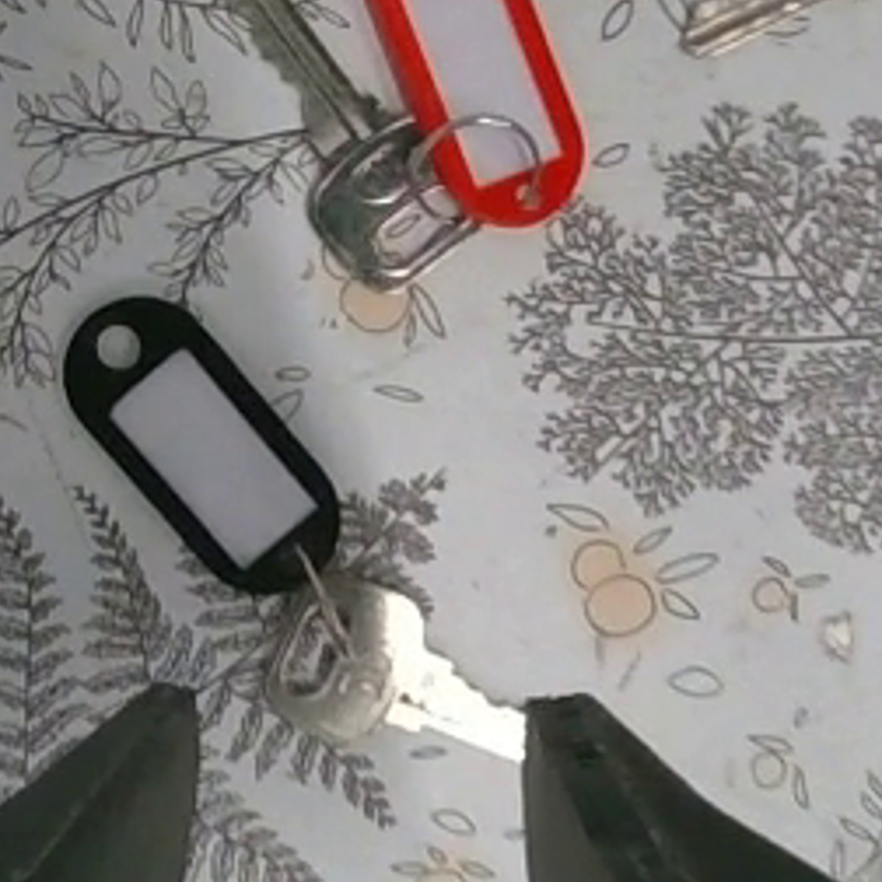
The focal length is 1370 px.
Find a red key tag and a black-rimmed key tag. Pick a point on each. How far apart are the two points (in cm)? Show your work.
Red key tag: at (467, 43), depth ~ 19.3 cm
Black-rimmed key tag: at (155, 386), depth ~ 19.3 cm
Difference in the image plane ~ 6.6 cm
Depth difference = 19.3 - 19.3 = 0.0 cm
Total distance = sqrt(difference in the image plane**2 + depth difference**2) = sqrt(6.6**2 + 0.0**2) = 6.6 cm
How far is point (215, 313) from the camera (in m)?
0.195
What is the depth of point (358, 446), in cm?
20.1
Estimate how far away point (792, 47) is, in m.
0.202
